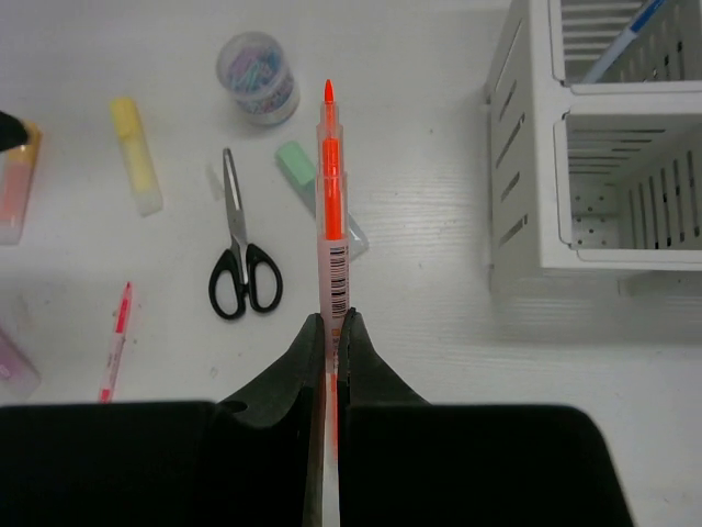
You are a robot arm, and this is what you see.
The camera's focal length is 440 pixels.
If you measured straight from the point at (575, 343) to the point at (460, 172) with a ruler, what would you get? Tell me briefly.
~16.5cm
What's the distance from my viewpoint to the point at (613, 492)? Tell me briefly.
Around 3.0cm.
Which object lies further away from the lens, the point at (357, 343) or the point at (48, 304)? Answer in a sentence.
The point at (48, 304) is deeper.
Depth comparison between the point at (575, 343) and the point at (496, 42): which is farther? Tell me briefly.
The point at (496, 42), I'd say.
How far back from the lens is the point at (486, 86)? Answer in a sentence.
The point at (486, 86) sits about 37.8cm away.
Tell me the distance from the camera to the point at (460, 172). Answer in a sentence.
It's roughly 36.9cm from the lens.
